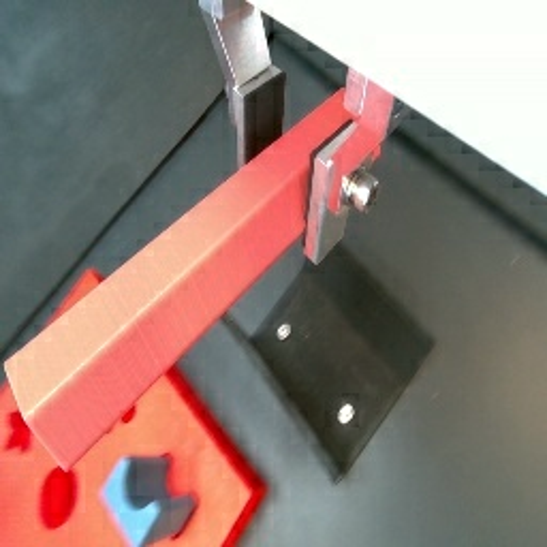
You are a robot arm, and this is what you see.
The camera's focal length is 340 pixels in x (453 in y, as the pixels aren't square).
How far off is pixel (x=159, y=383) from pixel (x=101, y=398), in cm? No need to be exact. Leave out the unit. 19
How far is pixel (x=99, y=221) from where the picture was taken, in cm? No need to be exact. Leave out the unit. 40
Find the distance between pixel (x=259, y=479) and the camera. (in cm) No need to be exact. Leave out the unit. 28
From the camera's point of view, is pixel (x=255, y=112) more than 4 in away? yes
